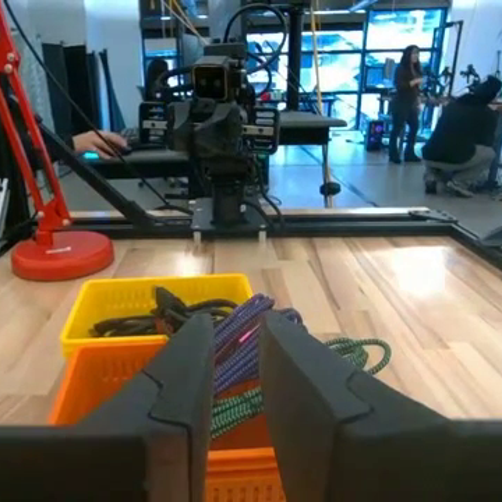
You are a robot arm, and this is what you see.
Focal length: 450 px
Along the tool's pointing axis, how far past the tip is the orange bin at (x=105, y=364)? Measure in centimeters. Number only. 17.8
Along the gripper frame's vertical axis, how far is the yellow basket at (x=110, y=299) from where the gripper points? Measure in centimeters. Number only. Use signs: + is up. -13.5
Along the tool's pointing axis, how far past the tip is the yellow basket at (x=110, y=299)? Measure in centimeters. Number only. 29.0
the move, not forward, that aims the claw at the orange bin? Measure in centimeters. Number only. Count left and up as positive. +7.6, -13.2
